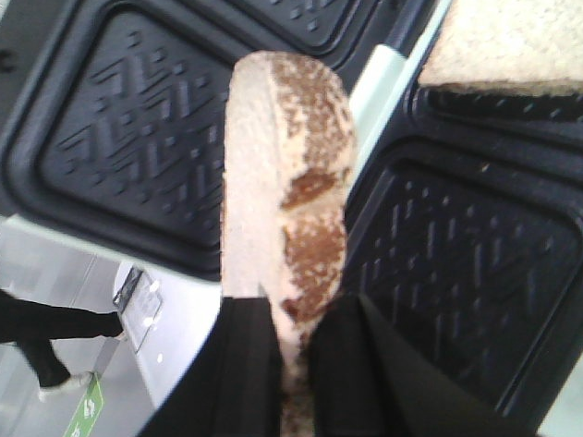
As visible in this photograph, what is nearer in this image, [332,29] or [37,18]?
[37,18]

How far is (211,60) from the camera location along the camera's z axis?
0.766 feet

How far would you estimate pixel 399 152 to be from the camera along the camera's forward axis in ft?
0.798

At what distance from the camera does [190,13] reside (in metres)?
0.223

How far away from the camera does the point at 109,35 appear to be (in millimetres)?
215

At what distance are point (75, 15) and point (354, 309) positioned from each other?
0.190 m

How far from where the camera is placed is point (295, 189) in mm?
85

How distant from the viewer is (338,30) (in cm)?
25.4

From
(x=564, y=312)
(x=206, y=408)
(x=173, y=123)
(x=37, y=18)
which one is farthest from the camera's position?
(x=173, y=123)

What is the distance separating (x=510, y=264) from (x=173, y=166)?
0.167m

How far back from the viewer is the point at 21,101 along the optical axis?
206 millimetres

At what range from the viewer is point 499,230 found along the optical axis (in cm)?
19.2

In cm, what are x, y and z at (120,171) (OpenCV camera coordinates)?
(-8.7, -2.4, 23.1)

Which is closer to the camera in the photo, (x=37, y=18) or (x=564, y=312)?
(x=564, y=312)

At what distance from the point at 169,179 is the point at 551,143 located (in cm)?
17.8

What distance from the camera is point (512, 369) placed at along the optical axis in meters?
0.168

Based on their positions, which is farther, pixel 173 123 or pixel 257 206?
pixel 173 123

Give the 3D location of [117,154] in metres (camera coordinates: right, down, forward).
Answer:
(-0.088, -0.032, 0.229)

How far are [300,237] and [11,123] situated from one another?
0.594 ft

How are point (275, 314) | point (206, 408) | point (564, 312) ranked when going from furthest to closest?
point (564, 312) > point (275, 314) > point (206, 408)

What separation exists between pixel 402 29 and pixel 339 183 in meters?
0.208

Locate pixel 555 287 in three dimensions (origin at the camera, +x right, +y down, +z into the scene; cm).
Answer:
(9.5, 2.5, 16.6)

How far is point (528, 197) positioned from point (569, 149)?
23 mm
